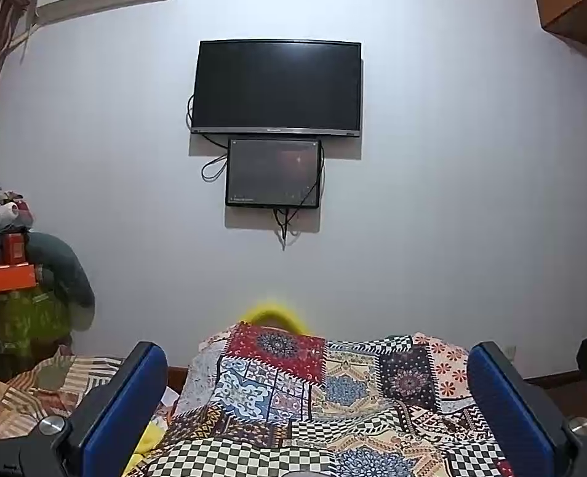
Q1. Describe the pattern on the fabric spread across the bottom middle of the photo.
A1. It is a patchwork of floral, medallion and black-and-white checkered designs.

Q2. depth of the TV at (x=278, y=87)
Use m. Roughly is fine. Tell me briefly.
A2. The TV at (x=278, y=87) sits 1.5 m from the camera.

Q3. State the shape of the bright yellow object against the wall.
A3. Its visible part is a curved arch.

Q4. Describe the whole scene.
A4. A room with a plain, pale wall has a large dark screen mounted high up, with a smaller dark panel and loose cables below it. A colorful patterned cover lies in front of the wall, with a yellow curved object behind it and a pile of items on the left. Two dark blue gripper fingers reach in from the lower left and right.

